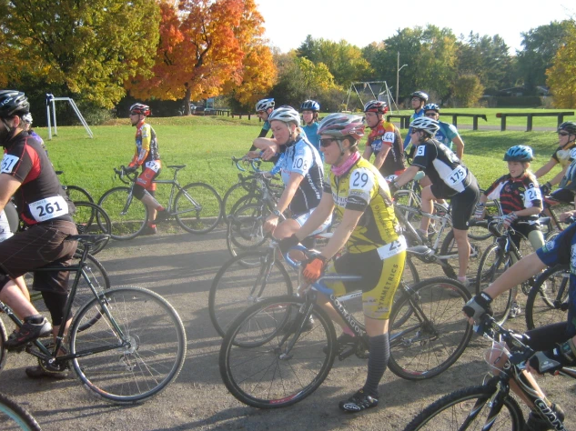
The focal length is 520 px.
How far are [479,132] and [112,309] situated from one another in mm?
26775

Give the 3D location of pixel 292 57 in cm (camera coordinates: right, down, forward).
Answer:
(69, -2434, 7972)

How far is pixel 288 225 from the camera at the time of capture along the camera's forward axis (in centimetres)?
514

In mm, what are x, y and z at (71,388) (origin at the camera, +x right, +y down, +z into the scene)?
(-1766, 1413, 4181)

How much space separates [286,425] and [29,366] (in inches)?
94.4

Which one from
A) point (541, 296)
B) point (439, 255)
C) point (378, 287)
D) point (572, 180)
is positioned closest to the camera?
point (572, 180)

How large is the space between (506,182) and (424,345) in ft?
8.46

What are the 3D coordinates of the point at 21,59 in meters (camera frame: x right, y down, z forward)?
(-18.41, -10.77, 35.33)

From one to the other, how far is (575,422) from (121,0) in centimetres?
4076

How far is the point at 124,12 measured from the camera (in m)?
36.8

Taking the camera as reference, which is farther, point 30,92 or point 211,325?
point 30,92

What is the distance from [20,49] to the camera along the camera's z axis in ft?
119

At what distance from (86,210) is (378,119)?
16.6 ft

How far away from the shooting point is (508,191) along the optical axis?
6.04 m

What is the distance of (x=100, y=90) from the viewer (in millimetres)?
37180

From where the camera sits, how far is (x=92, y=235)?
388 cm

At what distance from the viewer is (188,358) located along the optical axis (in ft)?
15.5

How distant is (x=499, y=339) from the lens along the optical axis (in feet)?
9.05

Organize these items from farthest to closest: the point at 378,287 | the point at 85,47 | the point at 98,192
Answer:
1. the point at 85,47
2. the point at 98,192
3. the point at 378,287

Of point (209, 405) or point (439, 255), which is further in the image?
point (439, 255)

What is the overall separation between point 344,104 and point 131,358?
52303 millimetres

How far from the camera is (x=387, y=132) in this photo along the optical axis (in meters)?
8.65

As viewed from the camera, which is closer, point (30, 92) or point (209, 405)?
point (209, 405)
